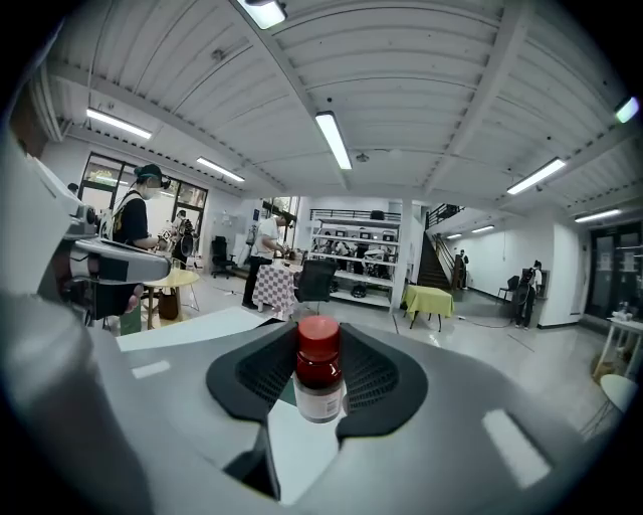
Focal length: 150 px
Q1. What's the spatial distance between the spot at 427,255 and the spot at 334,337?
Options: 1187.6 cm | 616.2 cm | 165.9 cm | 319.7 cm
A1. 616.2 cm

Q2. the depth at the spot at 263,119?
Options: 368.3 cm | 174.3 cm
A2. 174.3 cm

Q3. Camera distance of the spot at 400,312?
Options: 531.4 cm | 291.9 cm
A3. 291.9 cm

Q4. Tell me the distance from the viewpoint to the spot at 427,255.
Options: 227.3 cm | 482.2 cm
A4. 482.2 cm

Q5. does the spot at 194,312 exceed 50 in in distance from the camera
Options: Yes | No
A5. Yes

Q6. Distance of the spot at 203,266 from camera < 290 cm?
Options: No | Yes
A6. No

